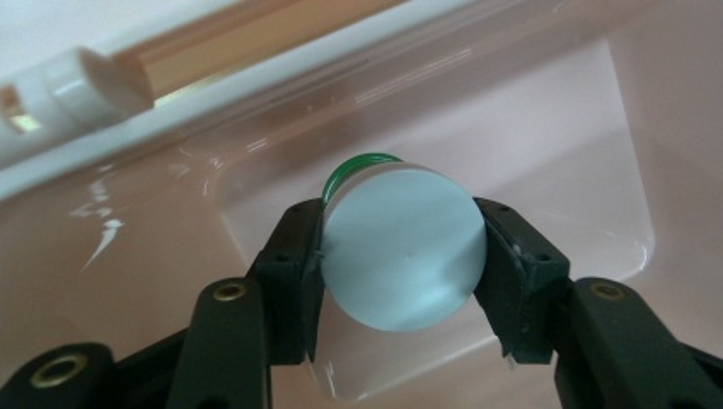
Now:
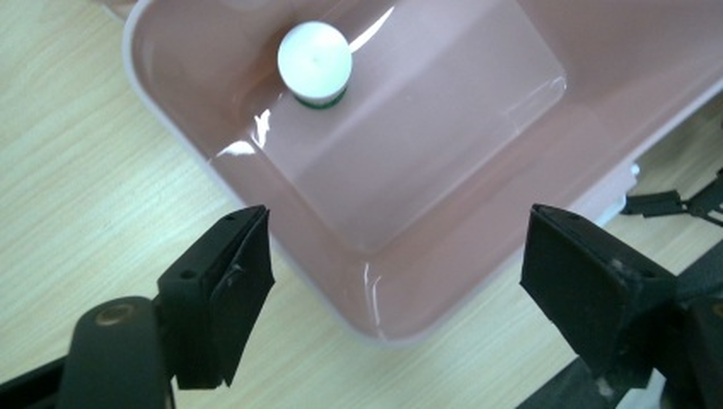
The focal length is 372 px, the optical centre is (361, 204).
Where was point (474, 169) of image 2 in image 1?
hidden
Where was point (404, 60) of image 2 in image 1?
[465, 175]
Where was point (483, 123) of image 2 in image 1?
hidden
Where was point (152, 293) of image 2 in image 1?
hidden
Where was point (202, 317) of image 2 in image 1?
on the gripper
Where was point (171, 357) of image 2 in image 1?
on the gripper
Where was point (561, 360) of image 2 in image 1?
out of view
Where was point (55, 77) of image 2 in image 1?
out of view
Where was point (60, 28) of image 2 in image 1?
out of view
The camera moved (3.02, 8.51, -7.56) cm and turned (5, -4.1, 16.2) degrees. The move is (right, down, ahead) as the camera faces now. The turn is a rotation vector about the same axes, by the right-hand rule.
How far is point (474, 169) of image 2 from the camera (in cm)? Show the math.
Same point in image 1: hidden, so can't triangulate
Depth ~ 26.7 cm
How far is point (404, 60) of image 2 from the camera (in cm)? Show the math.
Same point in image 1: (465, 175)
Lens distortion: small
Without the rotation = (465, 175) rotated by (-5, 4.1, -16.2) degrees = (485, 175)
Disparity in y = 175 - 60 = 115 px
Pixels from centre = 175 - 204 = -29 px
Depth = (focal length * move down - pixels from centre * move ahead) / disparity = (372 * 8.51 - (-29) * (-7.56)) / 115 = (3165.72 - 219.24) / 115 = 2946.48 / 115 = 25.6 cm
